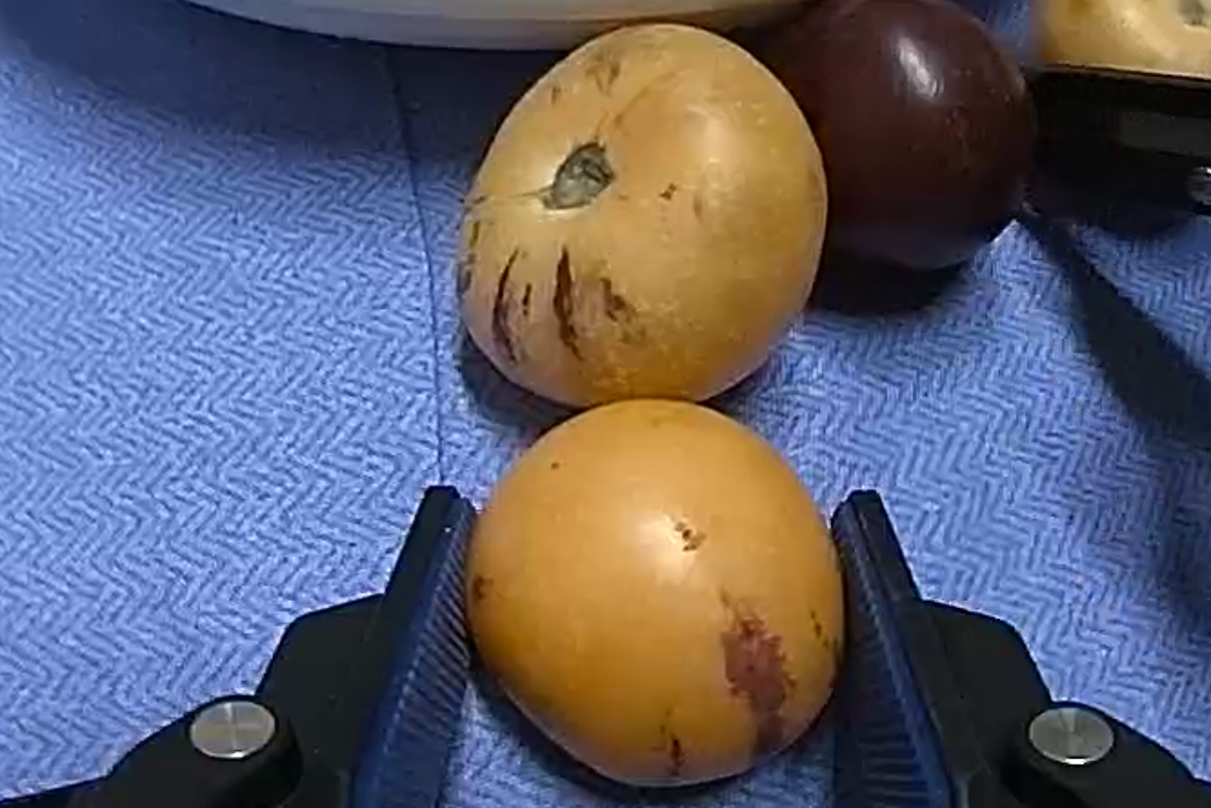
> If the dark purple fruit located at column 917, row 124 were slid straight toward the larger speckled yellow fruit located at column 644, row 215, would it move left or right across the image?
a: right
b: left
b
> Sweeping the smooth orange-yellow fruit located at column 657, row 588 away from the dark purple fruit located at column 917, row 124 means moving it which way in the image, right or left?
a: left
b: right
a
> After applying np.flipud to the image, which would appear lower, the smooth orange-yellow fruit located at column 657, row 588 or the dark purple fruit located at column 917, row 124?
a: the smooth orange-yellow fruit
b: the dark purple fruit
b
